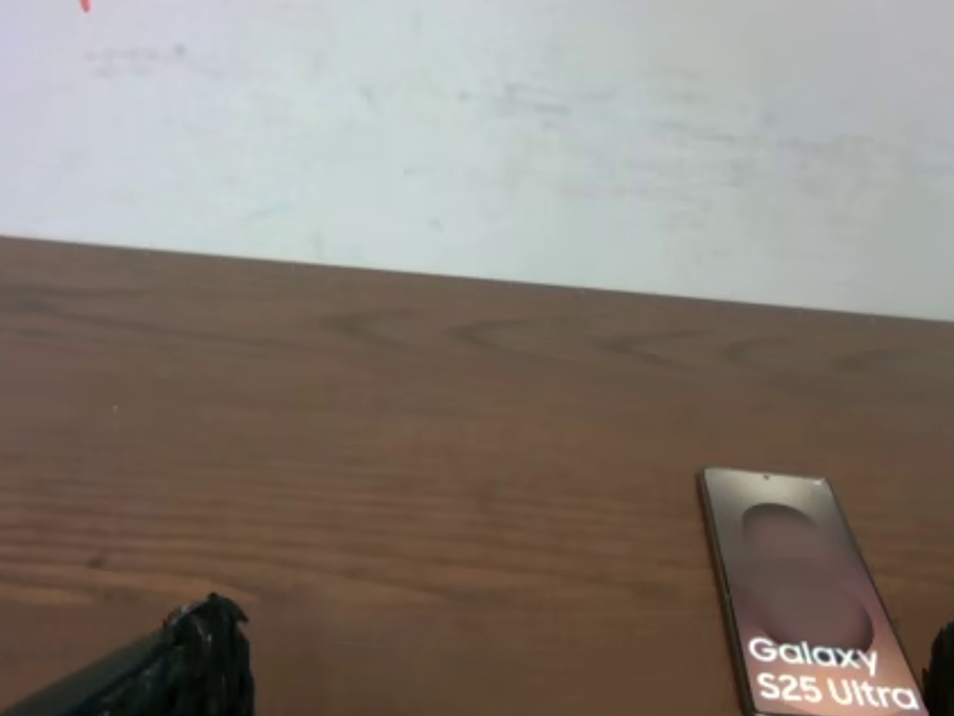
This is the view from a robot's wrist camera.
The gripper, to aim squarely at the phone at (823, 671), must move in the image down.
The lateral correction needed for the phone at (823, 671) is to the right.
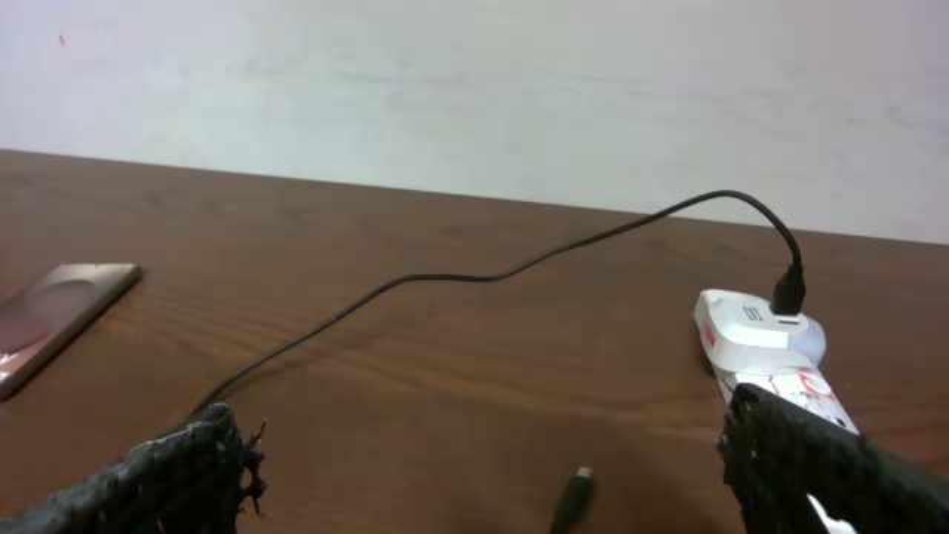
The lateral correction needed for the phone at (48, 313) is to the left.
